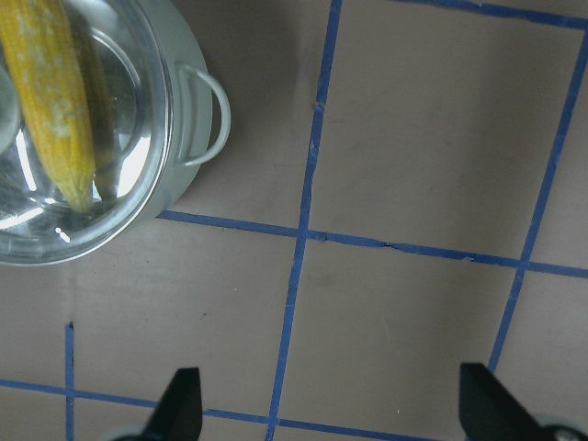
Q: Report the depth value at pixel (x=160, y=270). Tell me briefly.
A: About 46 centimetres.
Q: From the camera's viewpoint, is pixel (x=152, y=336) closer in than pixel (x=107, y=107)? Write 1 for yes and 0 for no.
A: 0
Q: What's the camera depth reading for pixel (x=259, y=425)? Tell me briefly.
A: 51 centimetres from the camera.
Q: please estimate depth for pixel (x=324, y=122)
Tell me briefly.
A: Around 42 centimetres.
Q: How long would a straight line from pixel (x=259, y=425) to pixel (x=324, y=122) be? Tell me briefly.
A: roughly 36 centimetres
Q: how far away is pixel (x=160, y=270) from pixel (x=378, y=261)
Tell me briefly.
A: About 24 centimetres, straight-line.
